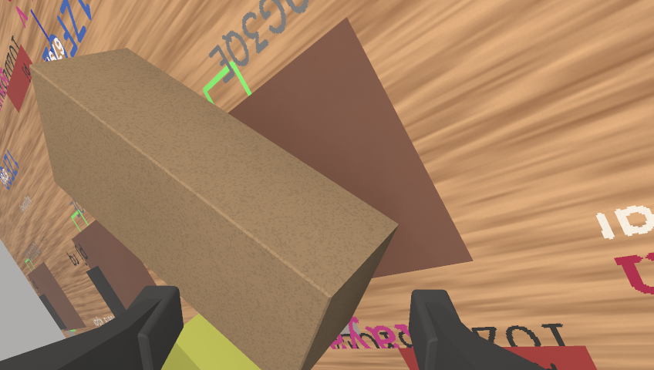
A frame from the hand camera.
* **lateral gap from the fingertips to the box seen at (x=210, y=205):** Left 1.5 inches.
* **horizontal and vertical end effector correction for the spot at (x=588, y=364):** Right 4.3 inches / down 1.7 inches.
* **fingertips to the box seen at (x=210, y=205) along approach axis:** 2.0 inches.
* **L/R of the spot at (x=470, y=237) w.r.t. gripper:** Right.
